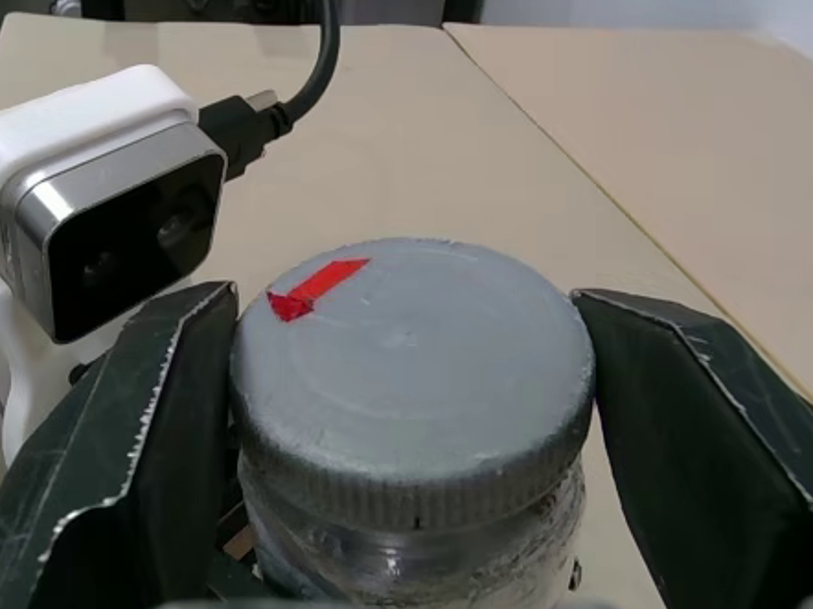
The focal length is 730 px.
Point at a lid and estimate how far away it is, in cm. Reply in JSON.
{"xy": [411, 374], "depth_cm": 8.5}
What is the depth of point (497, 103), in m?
0.579
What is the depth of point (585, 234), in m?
0.425
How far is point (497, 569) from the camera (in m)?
0.083
